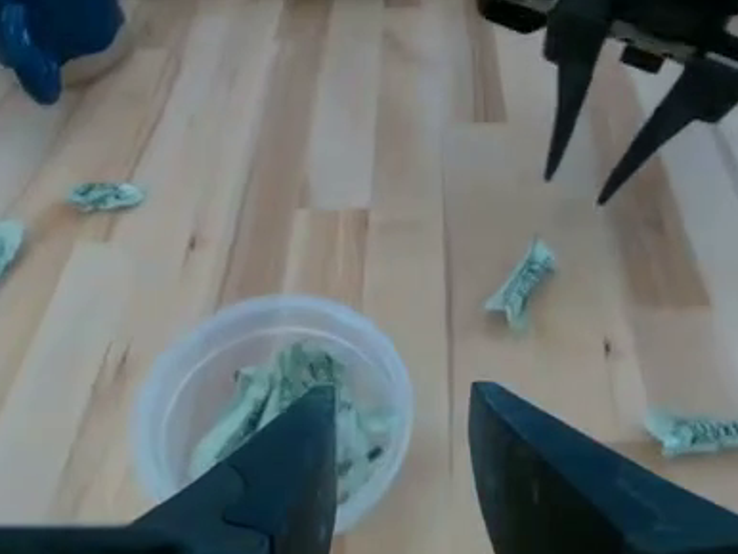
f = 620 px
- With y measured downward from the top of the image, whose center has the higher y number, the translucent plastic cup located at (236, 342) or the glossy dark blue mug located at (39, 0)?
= the translucent plastic cup
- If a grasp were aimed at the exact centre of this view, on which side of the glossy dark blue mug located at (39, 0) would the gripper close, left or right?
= right
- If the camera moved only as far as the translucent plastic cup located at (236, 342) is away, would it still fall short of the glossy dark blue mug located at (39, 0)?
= yes
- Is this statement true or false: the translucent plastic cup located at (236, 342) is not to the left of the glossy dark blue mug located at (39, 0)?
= true
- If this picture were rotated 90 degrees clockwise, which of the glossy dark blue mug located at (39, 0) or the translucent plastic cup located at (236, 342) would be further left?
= the translucent plastic cup
